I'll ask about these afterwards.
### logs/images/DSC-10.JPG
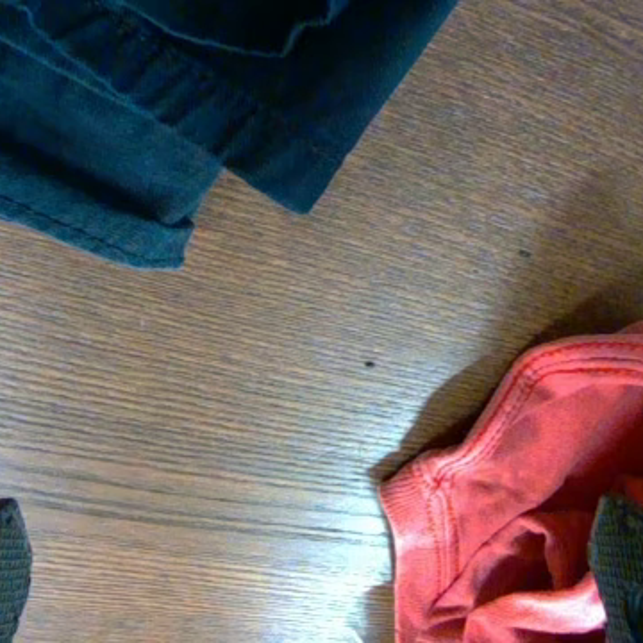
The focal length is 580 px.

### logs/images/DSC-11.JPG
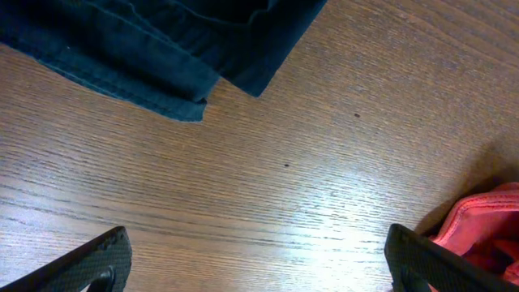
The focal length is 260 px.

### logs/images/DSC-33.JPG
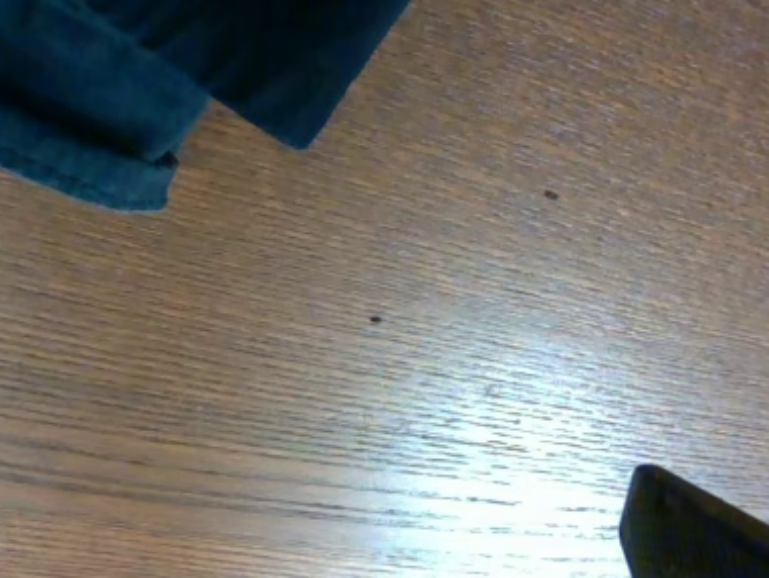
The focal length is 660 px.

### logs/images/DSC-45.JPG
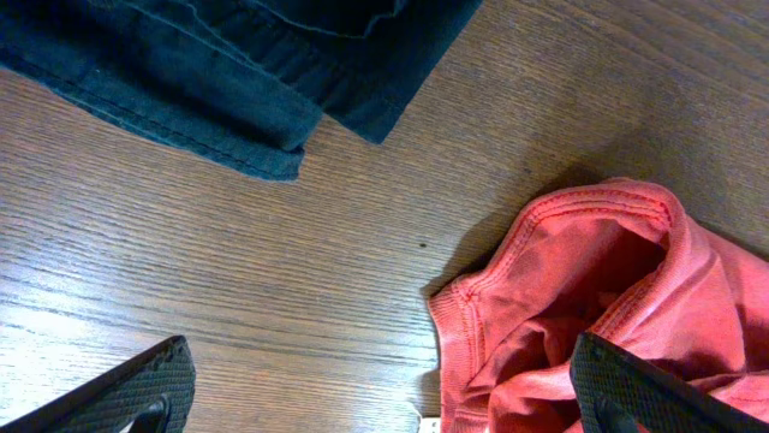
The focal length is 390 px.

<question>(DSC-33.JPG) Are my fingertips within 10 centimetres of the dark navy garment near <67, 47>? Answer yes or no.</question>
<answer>Yes.</answer>
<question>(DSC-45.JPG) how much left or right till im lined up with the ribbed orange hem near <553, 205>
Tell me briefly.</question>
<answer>About 6.9 centimetres to the right.</answer>
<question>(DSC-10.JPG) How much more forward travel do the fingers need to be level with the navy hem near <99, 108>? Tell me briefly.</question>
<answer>3.5 centimetres along the approach axis.</answer>
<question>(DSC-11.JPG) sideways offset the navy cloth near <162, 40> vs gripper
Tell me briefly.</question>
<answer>About 3.6 centimetres to the left, I think.</answer>
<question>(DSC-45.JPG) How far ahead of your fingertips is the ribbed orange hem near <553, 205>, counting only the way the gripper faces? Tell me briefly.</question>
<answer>Estimated 7.6 centimetres.</answer>
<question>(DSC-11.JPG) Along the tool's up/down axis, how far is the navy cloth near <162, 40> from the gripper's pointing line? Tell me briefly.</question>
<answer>Move 6.5 centimetres up.</answer>
